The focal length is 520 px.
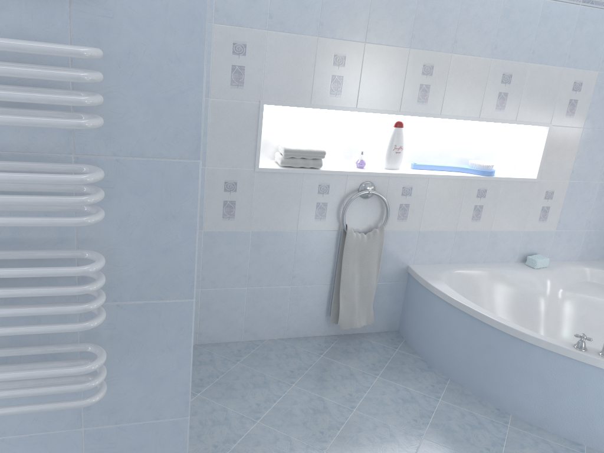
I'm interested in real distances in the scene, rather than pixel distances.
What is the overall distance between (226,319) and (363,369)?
794 millimetres

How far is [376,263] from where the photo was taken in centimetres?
300

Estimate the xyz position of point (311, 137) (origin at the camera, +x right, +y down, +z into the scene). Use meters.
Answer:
(0.05, -0.49, 2.90)

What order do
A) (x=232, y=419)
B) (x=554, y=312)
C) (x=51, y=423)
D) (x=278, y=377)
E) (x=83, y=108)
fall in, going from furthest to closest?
(x=554, y=312)
(x=278, y=377)
(x=232, y=419)
(x=51, y=423)
(x=83, y=108)

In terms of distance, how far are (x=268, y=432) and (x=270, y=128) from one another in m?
1.52

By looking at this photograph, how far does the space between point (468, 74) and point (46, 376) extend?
8.40 ft

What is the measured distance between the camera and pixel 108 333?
1.20 meters

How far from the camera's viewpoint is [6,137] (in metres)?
1.00

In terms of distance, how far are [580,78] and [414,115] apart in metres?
1.09

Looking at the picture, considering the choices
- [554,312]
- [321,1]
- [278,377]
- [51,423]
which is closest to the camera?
[51,423]

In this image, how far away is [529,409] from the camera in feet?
8.28

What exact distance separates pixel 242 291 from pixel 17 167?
6.42ft

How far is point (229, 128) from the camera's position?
2560 millimetres

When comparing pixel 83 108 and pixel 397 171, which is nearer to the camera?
pixel 83 108

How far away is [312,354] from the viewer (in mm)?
2925

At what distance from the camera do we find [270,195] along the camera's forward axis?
8.98 ft

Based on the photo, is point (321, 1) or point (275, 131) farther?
point (275, 131)

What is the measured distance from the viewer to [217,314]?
2873mm

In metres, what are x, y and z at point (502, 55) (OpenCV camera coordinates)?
(1.10, -0.94, 2.88)

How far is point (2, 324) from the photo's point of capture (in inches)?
44.0

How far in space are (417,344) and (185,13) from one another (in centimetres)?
248

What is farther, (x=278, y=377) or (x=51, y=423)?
(x=278, y=377)

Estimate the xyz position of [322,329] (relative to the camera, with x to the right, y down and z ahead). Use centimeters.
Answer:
(12, 61, 311)
